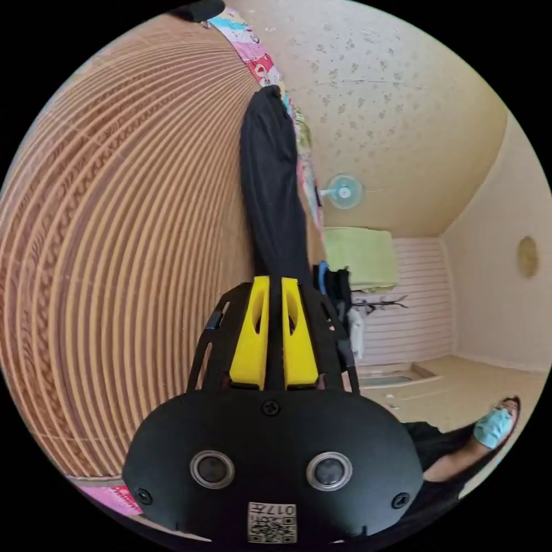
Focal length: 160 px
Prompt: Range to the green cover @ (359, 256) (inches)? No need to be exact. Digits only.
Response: 84

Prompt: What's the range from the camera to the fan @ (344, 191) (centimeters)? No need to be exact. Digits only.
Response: 133

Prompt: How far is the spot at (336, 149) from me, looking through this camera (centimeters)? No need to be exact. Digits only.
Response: 113

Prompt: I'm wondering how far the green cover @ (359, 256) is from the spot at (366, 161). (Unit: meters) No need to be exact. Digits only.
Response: 1.29

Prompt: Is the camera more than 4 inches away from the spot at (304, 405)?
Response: no

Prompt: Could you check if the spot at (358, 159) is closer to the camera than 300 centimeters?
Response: yes

